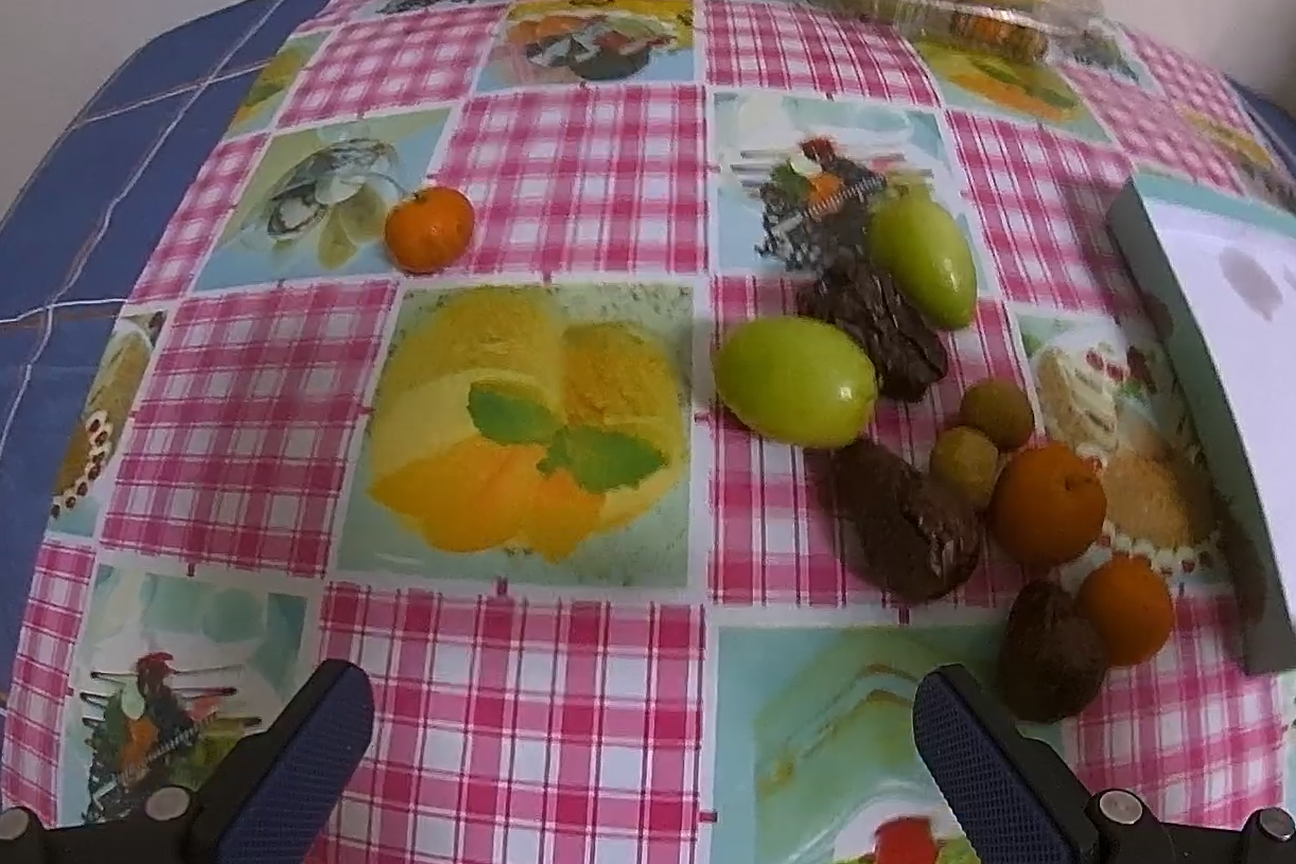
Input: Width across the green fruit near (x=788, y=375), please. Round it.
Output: around 5 cm
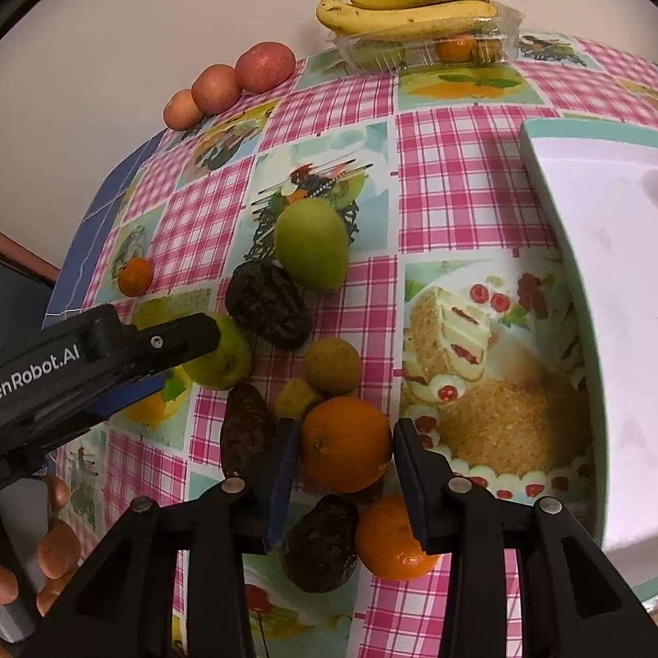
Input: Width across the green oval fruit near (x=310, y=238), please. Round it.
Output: around 4 cm
